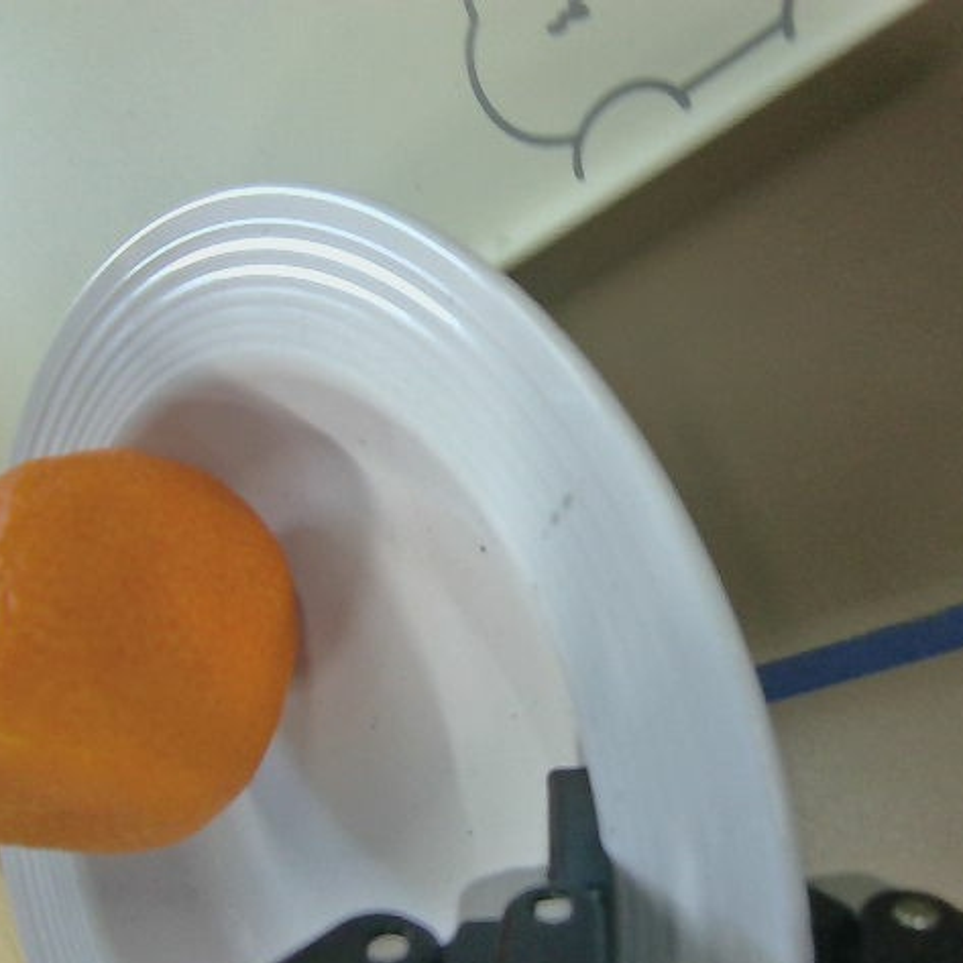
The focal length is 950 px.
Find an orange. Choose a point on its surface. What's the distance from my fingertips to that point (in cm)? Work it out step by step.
Where the fingertips would meet: at (611, 829), depth ≈ 16.0 cm
Orange: at (92, 646), depth ≈ 17.8 cm
Ahead = object depth - fingertip depth = 17.8 - 16.0 = 1.8 cm
Right of the fingertips ≈ -9.6 cm
Down from the fingertips ≈ -2.8 cm
Total distance = √(ahead² + right² + down²) = √(1.8² + (-9.6)² + (-2.8)²) = 10.2 cm
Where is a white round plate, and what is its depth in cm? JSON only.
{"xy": [436, 524], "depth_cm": 18.2}
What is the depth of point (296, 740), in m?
0.227
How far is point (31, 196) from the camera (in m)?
0.312
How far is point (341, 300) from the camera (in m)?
0.160
